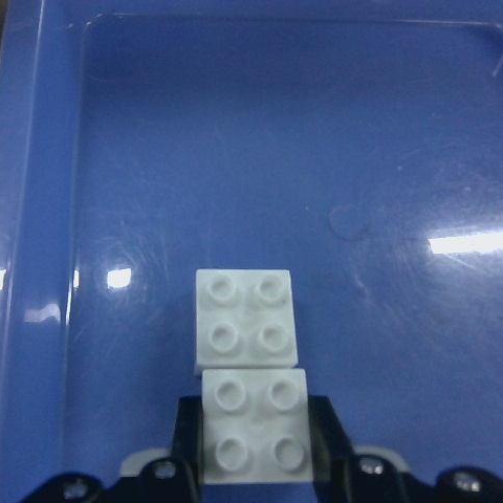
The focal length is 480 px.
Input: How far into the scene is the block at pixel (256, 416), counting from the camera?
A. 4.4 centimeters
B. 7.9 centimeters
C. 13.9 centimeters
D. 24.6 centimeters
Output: C. 13.9 centimeters
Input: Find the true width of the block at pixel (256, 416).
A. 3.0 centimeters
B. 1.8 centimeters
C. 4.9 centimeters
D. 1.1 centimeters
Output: A. 3.0 centimeters
